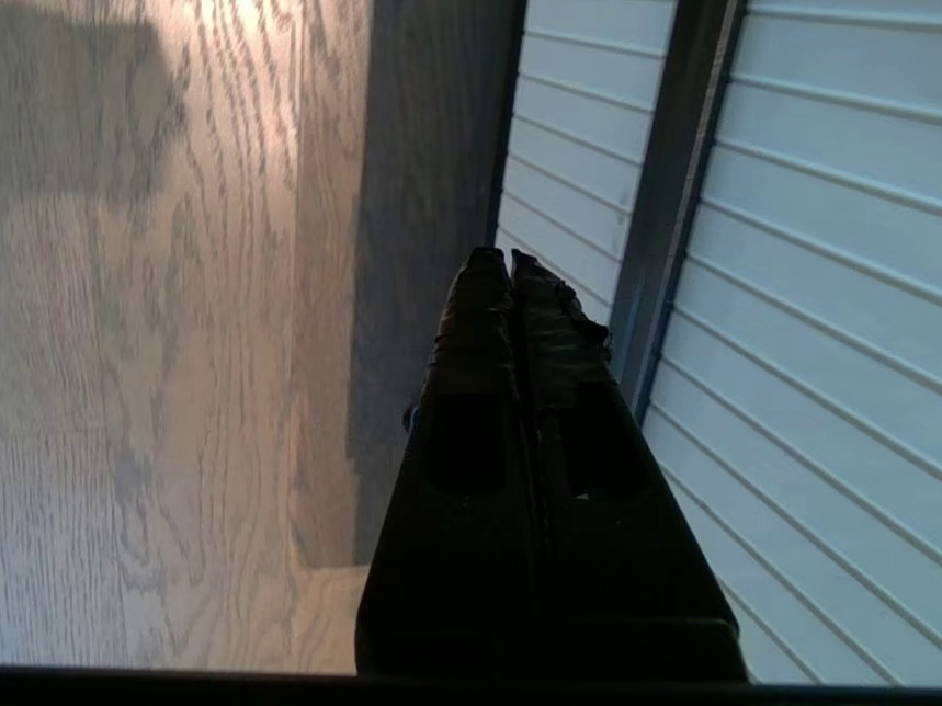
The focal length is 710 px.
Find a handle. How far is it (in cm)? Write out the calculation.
Position in the image: (680, 137)
Edge pixels: (645, 157), (704, 172)
Span in pixels = sqrt((704 - 645)^2 + (172 - 157)^2) = 61 px
Physical span ≈ 2.3 cm
Distance = focal length * physical span / span in pixels = 710 * 2.3 / 61 = 26.8 cm
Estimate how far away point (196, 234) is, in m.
0.468
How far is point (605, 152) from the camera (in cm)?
31.1
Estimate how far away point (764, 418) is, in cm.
23.6
